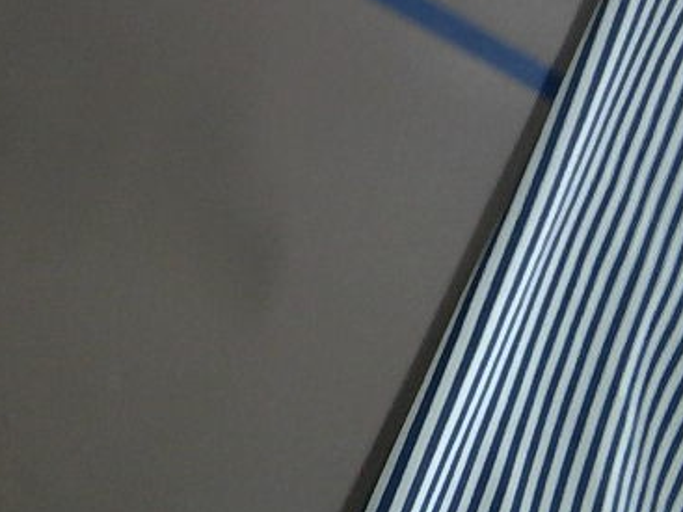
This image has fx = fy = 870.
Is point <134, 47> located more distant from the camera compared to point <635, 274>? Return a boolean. False
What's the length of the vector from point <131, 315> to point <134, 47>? Approximately 6.2 centimeters.
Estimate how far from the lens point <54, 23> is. Approximately 19.6 centimeters.
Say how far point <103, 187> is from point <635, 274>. Approximately 16.7 centimeters.
